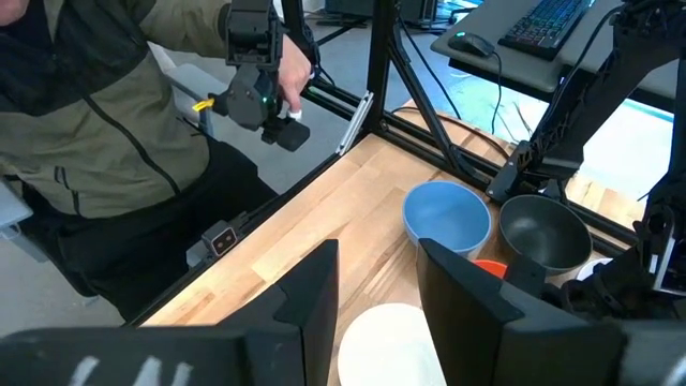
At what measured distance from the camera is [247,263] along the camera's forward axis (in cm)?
59.8

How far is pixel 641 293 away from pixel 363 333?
1.055 ft

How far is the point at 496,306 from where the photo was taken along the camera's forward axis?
0.208 feet

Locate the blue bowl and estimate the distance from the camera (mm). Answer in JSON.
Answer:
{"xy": [447, 219], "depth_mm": 645}

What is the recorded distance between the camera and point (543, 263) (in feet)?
1.96

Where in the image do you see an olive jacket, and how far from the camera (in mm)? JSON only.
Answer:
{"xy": [118, 128], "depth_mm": 740}

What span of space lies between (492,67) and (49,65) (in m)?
0.99

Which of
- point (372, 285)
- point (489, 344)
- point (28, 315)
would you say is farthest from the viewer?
point (28, 315)

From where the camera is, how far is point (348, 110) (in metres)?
0.87

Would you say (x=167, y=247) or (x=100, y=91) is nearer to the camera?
(x=100, y=91)

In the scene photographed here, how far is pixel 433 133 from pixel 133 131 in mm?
657

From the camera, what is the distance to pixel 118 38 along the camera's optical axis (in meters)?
0.69

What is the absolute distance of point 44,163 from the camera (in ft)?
2.37

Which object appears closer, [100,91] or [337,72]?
[100,91]

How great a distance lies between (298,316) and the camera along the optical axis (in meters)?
0.06

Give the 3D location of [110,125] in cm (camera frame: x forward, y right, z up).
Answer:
(73.0, -50.8, 14.4)

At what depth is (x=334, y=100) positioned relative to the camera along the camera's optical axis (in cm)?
90.5

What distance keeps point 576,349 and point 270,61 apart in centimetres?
43.9

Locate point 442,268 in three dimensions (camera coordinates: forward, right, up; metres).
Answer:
(0.082, 0.022, -0.018)
